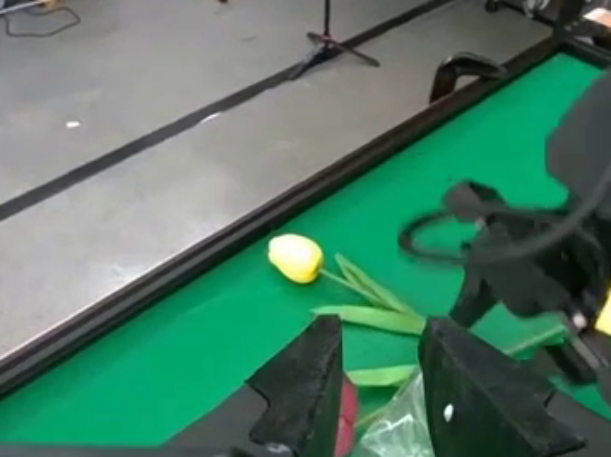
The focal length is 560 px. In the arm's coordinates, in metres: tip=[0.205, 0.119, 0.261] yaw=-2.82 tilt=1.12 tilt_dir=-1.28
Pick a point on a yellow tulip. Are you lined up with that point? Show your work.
Yellow tulip: at (295, 255)
Going straight down, the gripper lands: below the picture
Error right in the picture ≈ -0.019 m
Error up in the picture ≈ 0.243 m
Picture right, in the arm's axes = (cos(yaw), sin(yaw)) = (cos(-2.82), sin(-2.82)) = (-0.949, -0.316)
Picture up, in the arm's axes = (-sin(yaw), cos(yaw)) = (0.316, -0.949)
Move = error right × picture right + error up × picture up = -0.019 × (-0.949, -0.316) + 0.243 × (0.316, -0.949) = (0.095, -0.225) m
Target = tip + move = (0.205, 0.119) + (0.095, -0.225) = (0.300, -0.106) m
Distance to move = √(0.095² + (-0.225)²) = 0.244 m
Lined up (within 0.02 m)? 0.244 ≥ 0.02, so no
